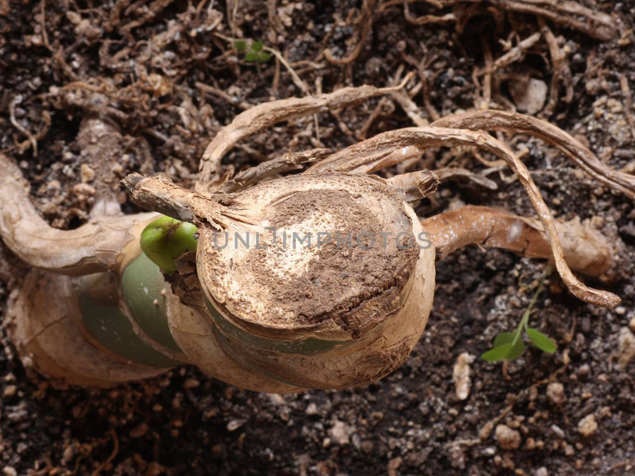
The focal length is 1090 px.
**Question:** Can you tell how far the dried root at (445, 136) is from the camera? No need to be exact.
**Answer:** 0.16 m

